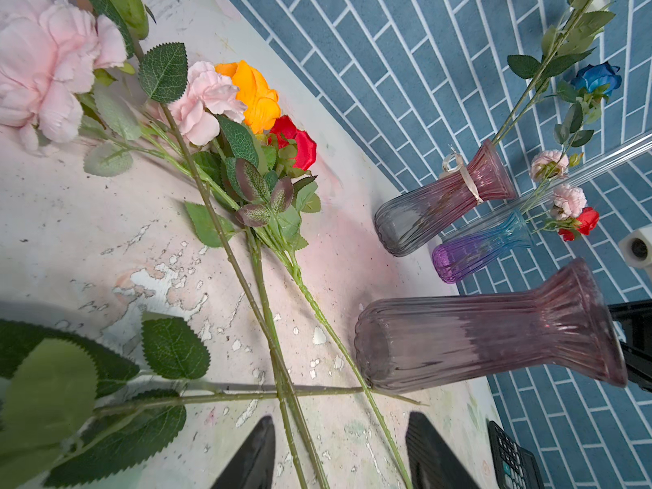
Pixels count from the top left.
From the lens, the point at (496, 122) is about 64.8 centimetres away.
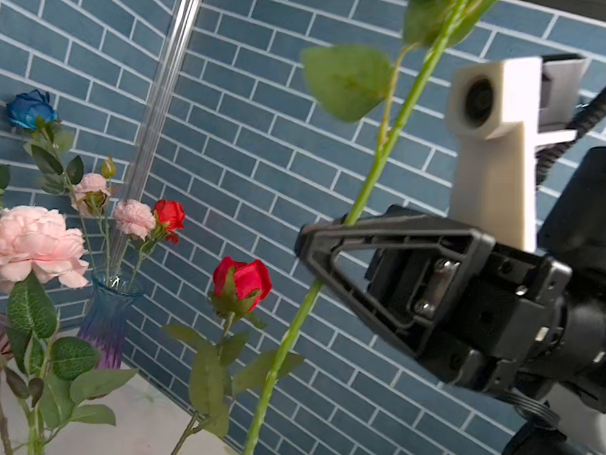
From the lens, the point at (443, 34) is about 20.8 centimetres away.
